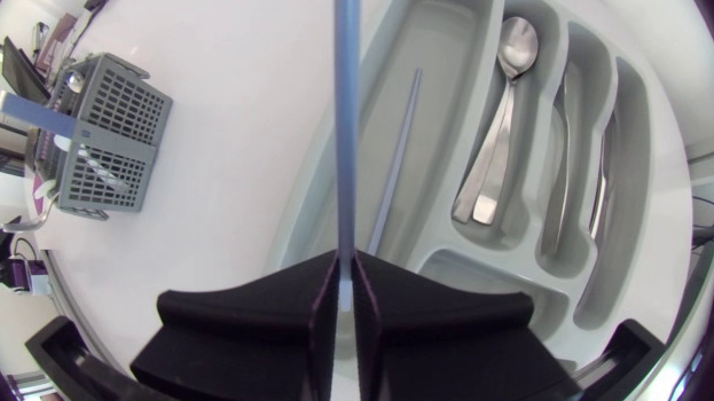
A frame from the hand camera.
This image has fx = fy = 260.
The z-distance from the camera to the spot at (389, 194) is 0.194 meters.
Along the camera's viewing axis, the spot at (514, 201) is 0.165 meters out.
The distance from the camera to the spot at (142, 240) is 0.225 meters.
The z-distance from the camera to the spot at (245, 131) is 0.216 meters.
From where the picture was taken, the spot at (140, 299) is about 0.221 meters away.
